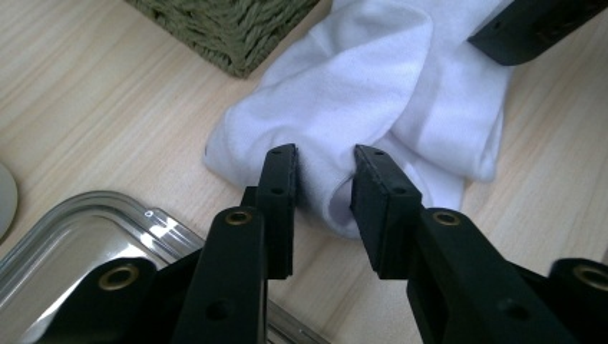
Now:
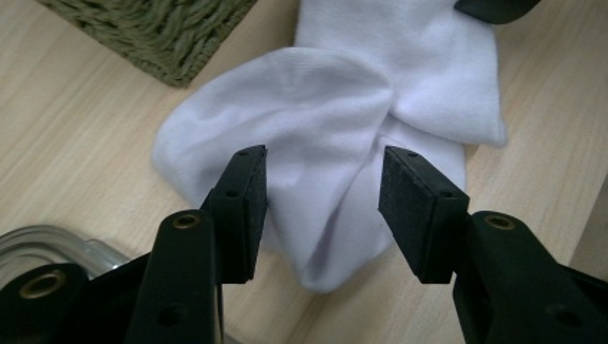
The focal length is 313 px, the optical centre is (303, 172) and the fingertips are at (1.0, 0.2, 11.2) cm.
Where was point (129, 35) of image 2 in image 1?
[209, 24]
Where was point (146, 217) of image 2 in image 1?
[203, 192]
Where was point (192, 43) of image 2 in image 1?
[258, 38]
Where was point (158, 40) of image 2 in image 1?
[236, 31]
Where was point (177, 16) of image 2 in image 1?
[253, 11]
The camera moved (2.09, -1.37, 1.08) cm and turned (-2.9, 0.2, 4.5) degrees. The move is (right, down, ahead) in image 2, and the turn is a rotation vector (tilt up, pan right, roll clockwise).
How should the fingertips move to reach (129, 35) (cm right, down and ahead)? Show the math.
In image 1: (209, 24)
Lens distortion: small
With the camera's turn undone = (209, 24) rotated by (2.9, -0.2, -4.5) degrees = (193, 12)
Parallax in x = 193 - 129 = 64 px
Pixels from centre = 193 - 303 = -110 px
Depth = (focal length * move right - pixels from centre * move ahead) / parallax = (313 * 2.09 - (-110) * 1.08) / 64 = (654.17 - (-118.8)) / 64 = 772.97 / 64 = 12.1 cm
Right of the camera = (x - centre x) * depth / focal length = (129 - 303) * 12.1 / 313 = -6.7 cm
Down from the camera = (y - centre y) * depth / focal length = (35 - 172) * 12.1 / 313 = -5.3 cm
From the fingertips = (right, down, depth) - fingertips = (-6.7, -5.3, 12.1) - (1.0, 0.2, 11.2) = (-7.7, -5.5, 0.9) cm
Between the fingers? no
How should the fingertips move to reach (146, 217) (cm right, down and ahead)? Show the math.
In image 1: (203, 192)
Lens distortion: small
With the camera's turn undone = (203, 192) rotated by (2.9, -0.2, -4.5) degrees = (203, 184)
Parallax in x = 203 - 146 = 57 px
Pixels from centre = 203 - 303 = -100 px
Depth = (focal length * move right - pixels from centre * move ahead) / parallax = (313 * 2.09 - (-100) * 1.08) / 57 = (654.17 - (-108)) / 57 = 762.17 / 57 = 13.4 cm
Right of the camera = (x - centre x) * depth / focal length = (146 - 303) * 13.4 / 313 = -6.7 cm
Down from the camera = (y - centre y) * depth / focal length = (217 - 172) * 13.4 / 313 = 1.9 cm
From the fingertips = (right, down, depth) - fingertips = (-6.7, 1.9, 13.4) - (1.0, 0.2, 11.2) = (-7.7, 1.7, 2.2) cm
Between the fingers? no
